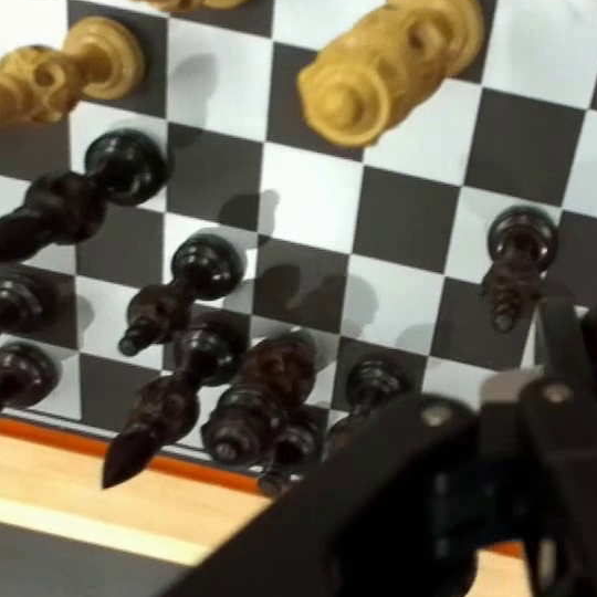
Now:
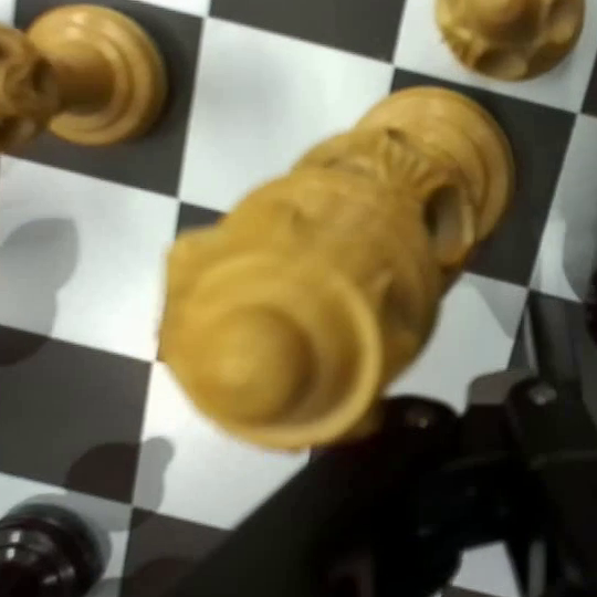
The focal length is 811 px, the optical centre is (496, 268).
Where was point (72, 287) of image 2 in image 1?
[215, 97]
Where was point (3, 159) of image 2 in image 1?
[171, 20]
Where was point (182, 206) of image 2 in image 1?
[275, 44]
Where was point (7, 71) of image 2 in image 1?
out of view
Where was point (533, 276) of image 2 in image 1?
[484, 76]
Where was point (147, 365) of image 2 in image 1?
[261, 144]
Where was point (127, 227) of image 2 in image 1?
[244, 58]
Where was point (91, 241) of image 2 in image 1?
[224, 68]
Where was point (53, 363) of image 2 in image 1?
[207, 145]
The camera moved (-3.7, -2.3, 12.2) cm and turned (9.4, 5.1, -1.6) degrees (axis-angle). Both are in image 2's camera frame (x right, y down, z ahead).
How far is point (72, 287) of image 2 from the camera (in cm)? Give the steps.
Match in image 1: (215, 97)
Lens distortion: small
With the camera's turn undone = (215, 97) rotated by (-9.4, -5.1, 1.6) degrees = (142, 220)
Disparity in x = 142 - 72 = 70 px
Pixels from centre = 142 - 496 = -354 px
Depth = (focal length * move right - pixels from centre * move ahead) / disparity = (811 * (-3.7) - (-354) * 12.2) / 70 = (-3000.7 - (-4318.8)) / 70 = 1318.1 / 70 = 18.8 cm
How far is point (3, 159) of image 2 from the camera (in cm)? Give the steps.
Match in image 1: (171, 20)
Lens distortion: small
With the camera's turn undone = (171, 20) rotated by (-9.4, -5.1, 1.6) degrees = (103, 143)
Disparity in x = 103 - 3 = 100 px
Pixels from centre = 103 - 496 = -393 px
Depth = (focal length * move right - pixels from centre * move ahead) / disparity = (811 * (-3.7) - (-393) * 12.2) / 100 = (-3000.7 - (-4794.6)) / 100 = 1793.9 / 100 = 17.9 cm
